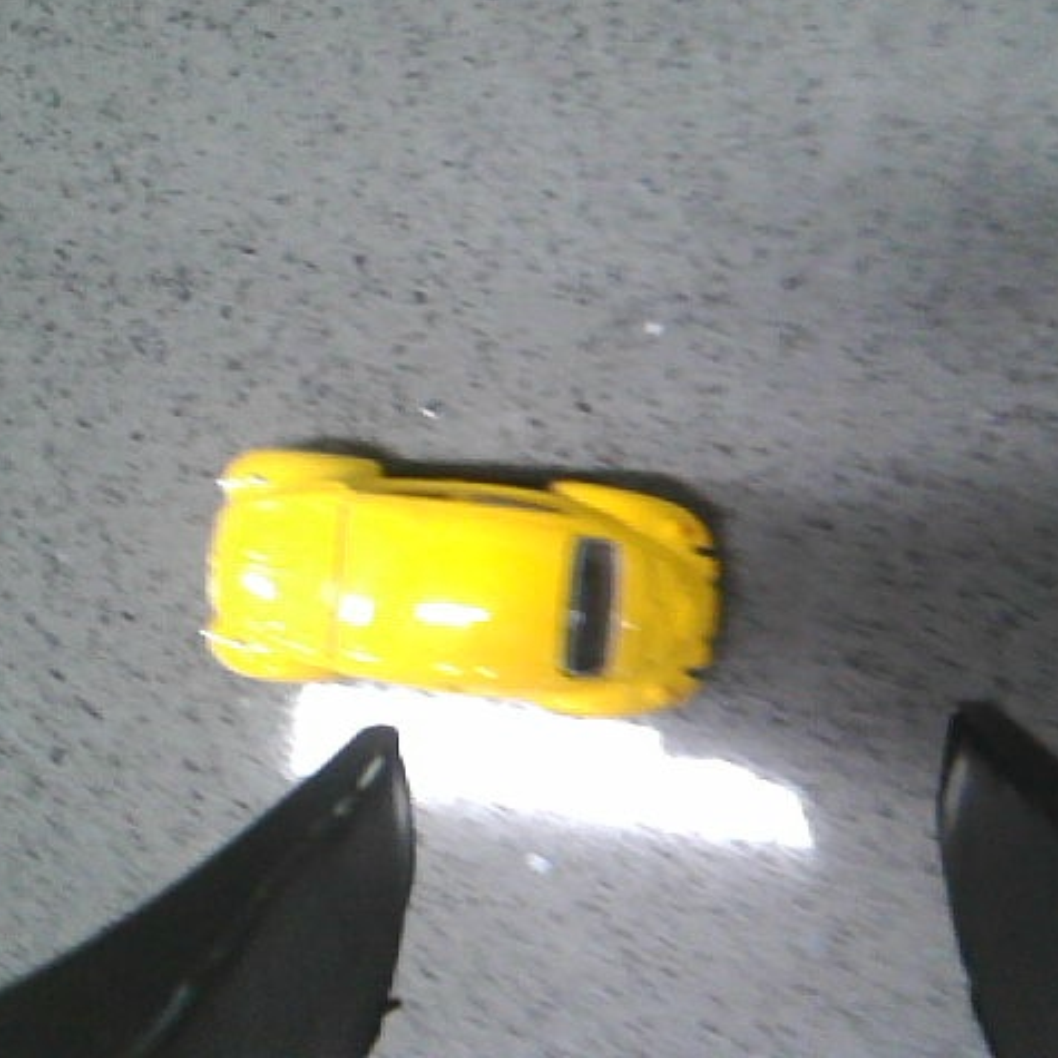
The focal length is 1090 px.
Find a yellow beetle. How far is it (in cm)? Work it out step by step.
Position in the image: (566, 595)
Edges: (209, 556), (716, 613)
Size in pixels = sqrt((716 - 209)**2 + (613 - 556)**2) = 510 px
Actual size ~ 10.5 cm
Distance = focal length * actual size / size in pixels = 1090 * 10.5 / 510 = 22.4 cm
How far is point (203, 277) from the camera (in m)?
0.254
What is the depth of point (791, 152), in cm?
23.7
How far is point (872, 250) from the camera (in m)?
0.234
